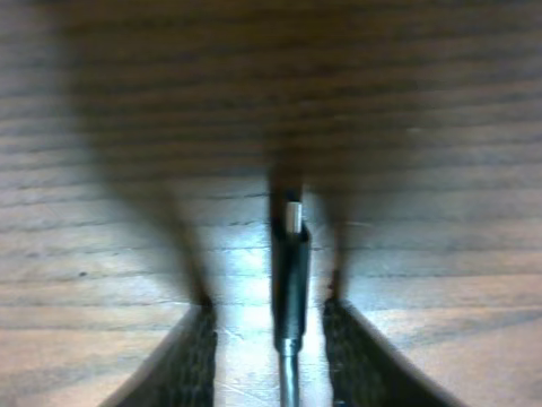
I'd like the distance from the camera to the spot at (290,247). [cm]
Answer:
~7.8 centimeters
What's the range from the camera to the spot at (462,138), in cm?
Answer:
~6.6 centimeters
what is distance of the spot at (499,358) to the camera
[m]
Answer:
~0.109 meters
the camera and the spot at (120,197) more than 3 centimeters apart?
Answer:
Yep
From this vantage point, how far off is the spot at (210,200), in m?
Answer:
~0.073 meters
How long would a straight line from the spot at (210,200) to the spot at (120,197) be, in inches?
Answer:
~0.7 inches
